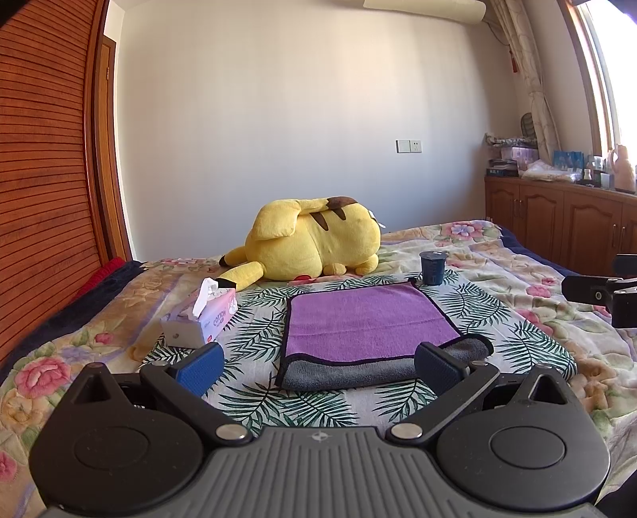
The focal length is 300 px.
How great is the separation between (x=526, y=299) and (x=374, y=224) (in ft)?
1.464

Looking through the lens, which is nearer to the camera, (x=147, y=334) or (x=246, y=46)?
(x=147, y=334)

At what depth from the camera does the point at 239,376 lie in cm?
36.9

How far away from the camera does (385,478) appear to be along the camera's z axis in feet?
0.150

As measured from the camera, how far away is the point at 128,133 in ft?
4.794

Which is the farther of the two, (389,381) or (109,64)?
(109,64)

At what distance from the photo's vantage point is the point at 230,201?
1.683 metres

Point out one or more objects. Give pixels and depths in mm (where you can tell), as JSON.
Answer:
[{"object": "yellow plush toy", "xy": [315, 243], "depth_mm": 785}, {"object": "tissue box", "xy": [207, 319], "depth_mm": 458}, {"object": "leaf-print cloth", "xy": [255, 323], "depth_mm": 532}, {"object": "slatted headboard", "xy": [44, 179]}, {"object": "purple towel", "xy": [366, 319], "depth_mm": 507}, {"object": "dark blue cup", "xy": [433, 268], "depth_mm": 618}]

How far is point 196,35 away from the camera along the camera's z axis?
4.226 ft

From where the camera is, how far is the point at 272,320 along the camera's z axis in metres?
0.542

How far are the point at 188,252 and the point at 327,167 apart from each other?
1.017 meters

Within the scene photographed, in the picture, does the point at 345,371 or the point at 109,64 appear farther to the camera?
the point at 109,64

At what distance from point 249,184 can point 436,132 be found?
121.4 cm

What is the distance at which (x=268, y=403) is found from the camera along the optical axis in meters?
0.326

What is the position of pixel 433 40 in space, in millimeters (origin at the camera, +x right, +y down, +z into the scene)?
(744, -1574, 1400)

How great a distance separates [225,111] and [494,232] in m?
1.563

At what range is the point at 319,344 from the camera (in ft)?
1.449

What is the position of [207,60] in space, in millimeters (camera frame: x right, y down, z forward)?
(-704, -1329, 1367)
